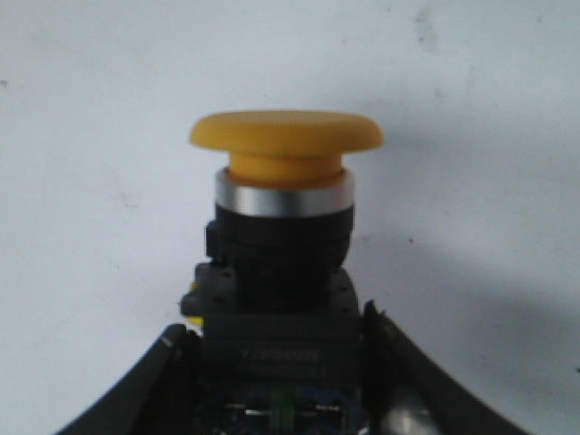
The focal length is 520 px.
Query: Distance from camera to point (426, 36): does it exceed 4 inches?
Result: Yes
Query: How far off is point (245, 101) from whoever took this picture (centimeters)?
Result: 20.3 centimeters
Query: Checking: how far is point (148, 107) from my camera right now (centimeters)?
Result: 21.0 centimeters
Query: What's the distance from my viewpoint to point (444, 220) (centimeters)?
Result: 19.8 centimeters
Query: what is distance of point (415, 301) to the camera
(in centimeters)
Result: 20.3 centimeters
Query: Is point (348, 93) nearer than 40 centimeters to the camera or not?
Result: Yes
